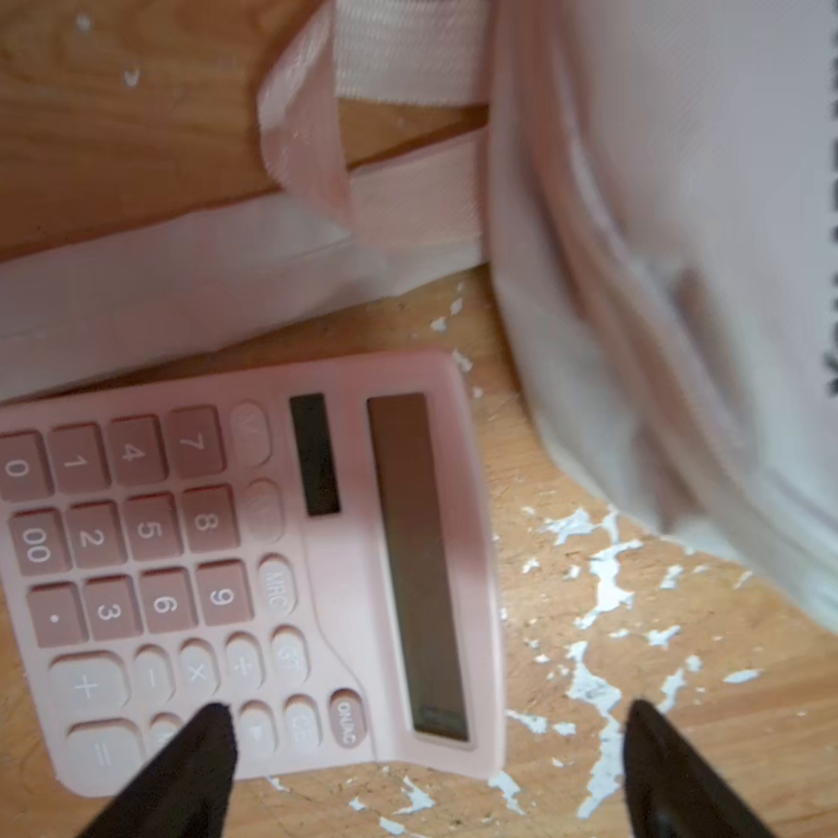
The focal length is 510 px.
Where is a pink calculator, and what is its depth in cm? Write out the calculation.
Position in the image: (234, 568)
Edges: (12, 620), (493, 557)
Span in pixels = √((493 − 12)² + (620 − 557)²) = 485 px
Actual span ≈ 14.8 cm
Depth = focal length × actual span / span in pixels = 510 × 14.8 / 485 = 15.6 cm
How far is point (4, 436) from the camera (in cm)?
14.9
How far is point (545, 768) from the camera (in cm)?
20.1
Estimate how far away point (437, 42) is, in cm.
16.0
